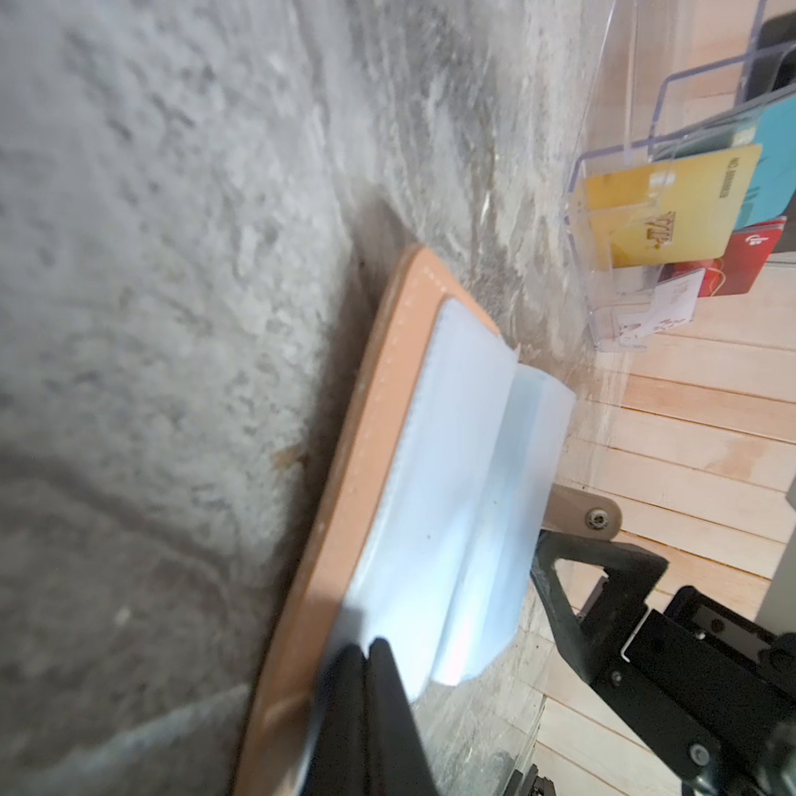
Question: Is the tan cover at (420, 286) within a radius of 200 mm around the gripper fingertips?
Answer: yes

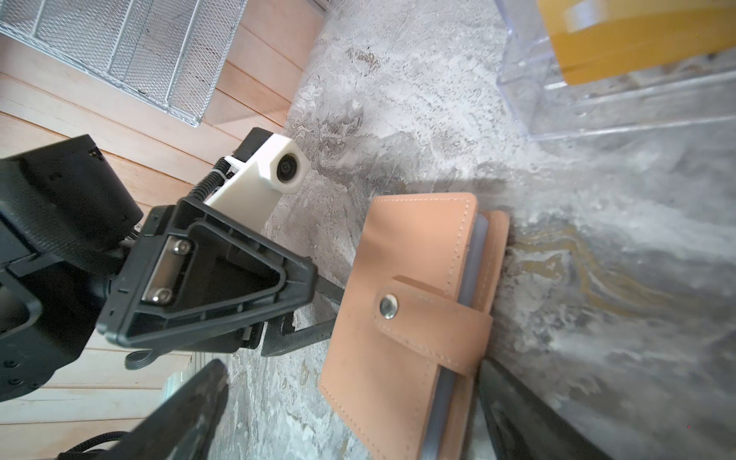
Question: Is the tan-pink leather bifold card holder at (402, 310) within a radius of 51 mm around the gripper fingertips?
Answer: yes

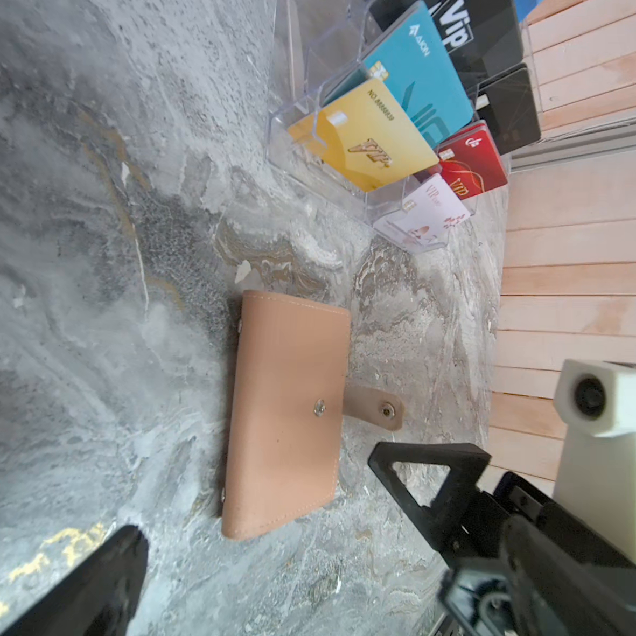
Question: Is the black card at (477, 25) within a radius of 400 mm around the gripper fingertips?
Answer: yes

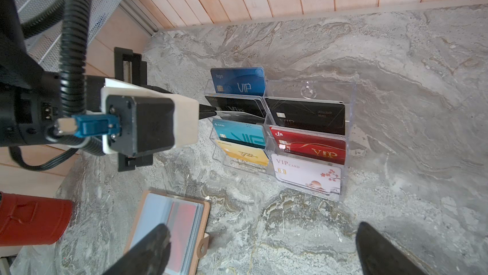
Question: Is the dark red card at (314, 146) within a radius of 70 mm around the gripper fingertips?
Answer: no

